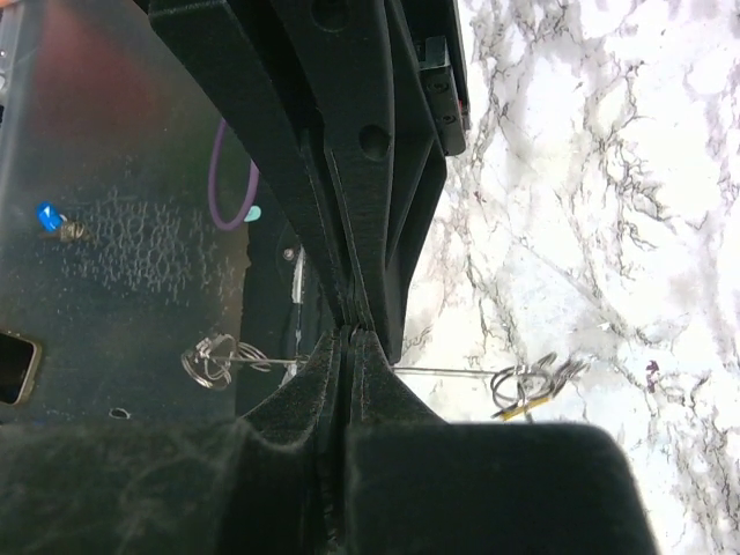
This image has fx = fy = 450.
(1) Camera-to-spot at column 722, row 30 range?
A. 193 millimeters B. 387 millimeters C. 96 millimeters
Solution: B
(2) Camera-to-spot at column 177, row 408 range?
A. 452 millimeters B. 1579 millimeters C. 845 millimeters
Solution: A
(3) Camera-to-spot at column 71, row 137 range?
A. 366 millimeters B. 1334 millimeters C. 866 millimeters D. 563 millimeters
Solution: D
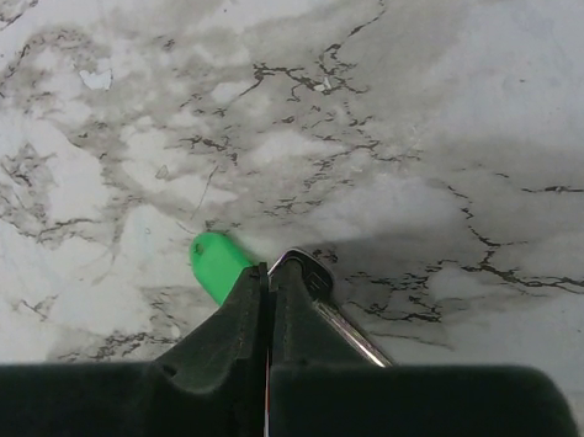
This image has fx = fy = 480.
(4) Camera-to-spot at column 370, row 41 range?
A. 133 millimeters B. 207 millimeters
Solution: A
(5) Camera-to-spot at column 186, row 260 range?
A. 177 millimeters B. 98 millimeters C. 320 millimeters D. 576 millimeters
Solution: A
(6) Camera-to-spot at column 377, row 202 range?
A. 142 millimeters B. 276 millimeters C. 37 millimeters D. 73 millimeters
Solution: A
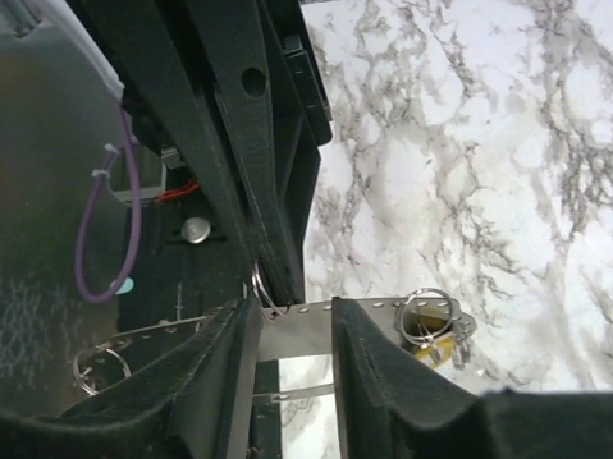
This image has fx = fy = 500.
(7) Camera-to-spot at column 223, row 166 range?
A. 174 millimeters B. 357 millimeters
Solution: A
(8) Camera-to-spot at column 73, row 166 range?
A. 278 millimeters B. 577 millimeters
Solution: B
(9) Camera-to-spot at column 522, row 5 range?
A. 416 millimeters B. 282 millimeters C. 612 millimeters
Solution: C
